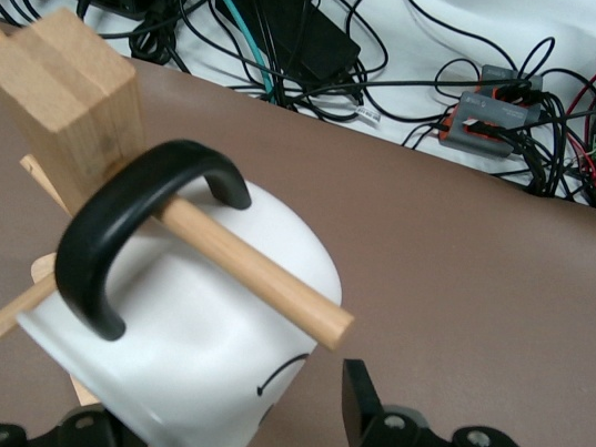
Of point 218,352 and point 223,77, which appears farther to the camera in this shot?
point 223,77

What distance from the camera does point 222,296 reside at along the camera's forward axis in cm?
13.7

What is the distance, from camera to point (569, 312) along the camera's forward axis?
0.527m

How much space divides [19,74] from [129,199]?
1.41 inches

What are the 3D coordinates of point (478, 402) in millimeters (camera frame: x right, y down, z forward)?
(191, 190, 459)

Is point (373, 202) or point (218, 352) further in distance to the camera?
point (373, 202)

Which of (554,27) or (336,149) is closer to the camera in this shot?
(336,149)

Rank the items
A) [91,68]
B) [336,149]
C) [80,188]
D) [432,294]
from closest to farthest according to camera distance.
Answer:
[91,68]
[80,188]
[432,294]
[336,149]

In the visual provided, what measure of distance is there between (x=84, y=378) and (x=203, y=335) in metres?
0.035

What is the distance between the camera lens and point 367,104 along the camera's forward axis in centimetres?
56.7

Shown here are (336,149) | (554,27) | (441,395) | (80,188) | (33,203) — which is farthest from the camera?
(554,27)

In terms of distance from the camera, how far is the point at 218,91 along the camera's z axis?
49.7 cm

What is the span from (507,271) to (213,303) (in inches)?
18.84

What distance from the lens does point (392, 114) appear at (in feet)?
1.874

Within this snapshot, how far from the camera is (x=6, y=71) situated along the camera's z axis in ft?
0.301

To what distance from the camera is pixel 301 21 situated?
522 millimetres

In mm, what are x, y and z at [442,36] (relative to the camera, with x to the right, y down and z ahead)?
(213, -277, 646)

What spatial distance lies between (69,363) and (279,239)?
0.241 ft

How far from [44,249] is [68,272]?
348 millimetres

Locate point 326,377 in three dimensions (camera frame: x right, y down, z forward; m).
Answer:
(0.028, 0.153, 0.426)

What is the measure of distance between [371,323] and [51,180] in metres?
0.375

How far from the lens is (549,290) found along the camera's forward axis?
530mm

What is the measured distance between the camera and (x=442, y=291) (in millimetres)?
493
